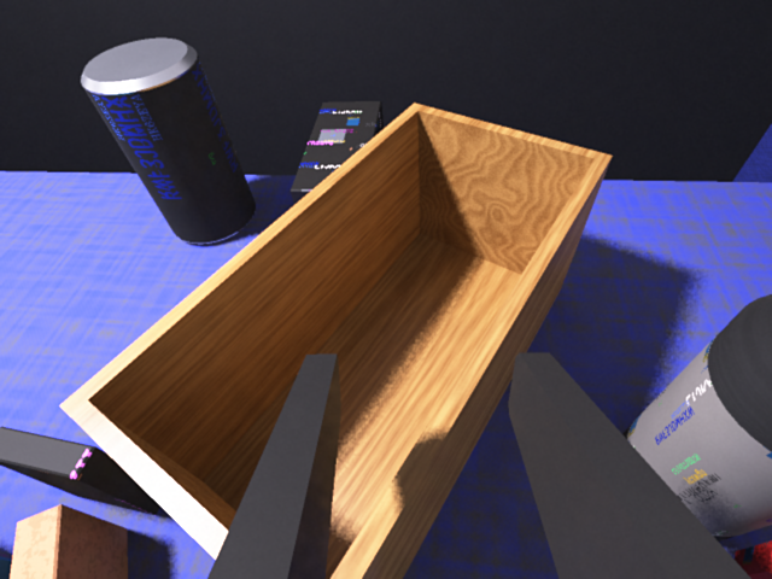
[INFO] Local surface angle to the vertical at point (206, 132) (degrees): 0°
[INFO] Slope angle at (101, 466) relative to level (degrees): 90°
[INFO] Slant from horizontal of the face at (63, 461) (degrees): 0°
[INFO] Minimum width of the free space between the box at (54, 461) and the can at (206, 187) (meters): 0.161 metres
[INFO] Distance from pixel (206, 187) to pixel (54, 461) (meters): 0.183 metres
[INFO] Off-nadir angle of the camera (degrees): 39°
